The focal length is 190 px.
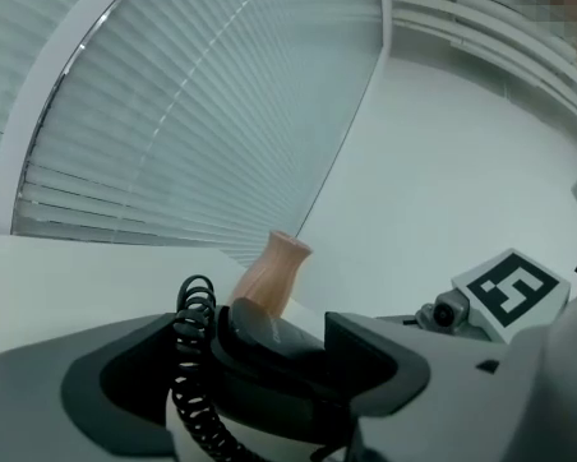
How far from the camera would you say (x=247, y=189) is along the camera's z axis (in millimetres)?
488

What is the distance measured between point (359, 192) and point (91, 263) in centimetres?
109.2

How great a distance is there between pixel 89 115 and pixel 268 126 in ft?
1.255

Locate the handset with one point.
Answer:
[272, 350]

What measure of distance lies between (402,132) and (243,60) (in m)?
1.110

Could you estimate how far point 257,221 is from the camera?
61.6cm

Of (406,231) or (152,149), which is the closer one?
(152,149)

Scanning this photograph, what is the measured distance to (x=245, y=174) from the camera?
0.454m

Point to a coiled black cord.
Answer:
(194, 392)

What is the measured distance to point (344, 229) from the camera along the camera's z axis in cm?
101.3

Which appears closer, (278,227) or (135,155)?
(135,155)

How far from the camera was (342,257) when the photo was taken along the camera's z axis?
39.53 inches

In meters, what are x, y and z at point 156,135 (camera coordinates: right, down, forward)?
(-0.189, -0.141, 0.221)

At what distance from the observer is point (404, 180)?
3.314 ft

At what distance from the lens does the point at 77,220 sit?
0.535 ft

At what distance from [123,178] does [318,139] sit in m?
0.696

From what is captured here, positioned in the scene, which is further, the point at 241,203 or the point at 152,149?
the point at 241,203

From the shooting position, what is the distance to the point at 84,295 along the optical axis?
0.121m

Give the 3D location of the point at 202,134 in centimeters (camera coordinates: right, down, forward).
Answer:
(-14.7, -17.2, 29.3)
